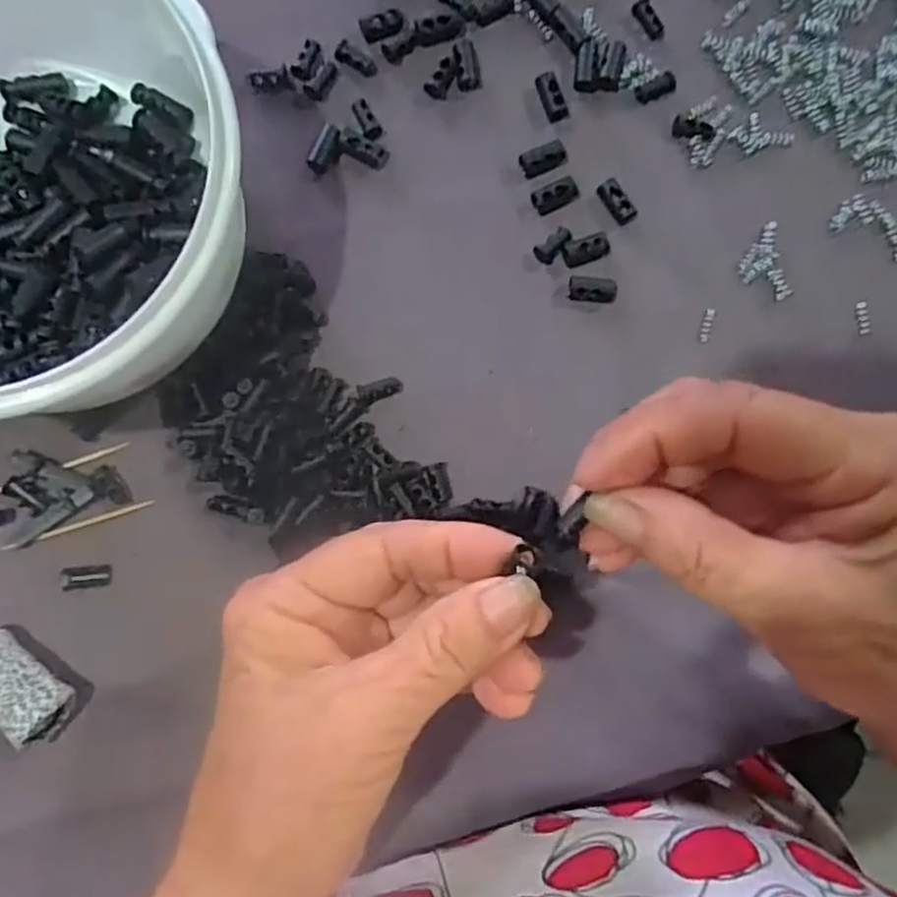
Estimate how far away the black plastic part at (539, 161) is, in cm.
30.6
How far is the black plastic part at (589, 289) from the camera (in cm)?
30.2
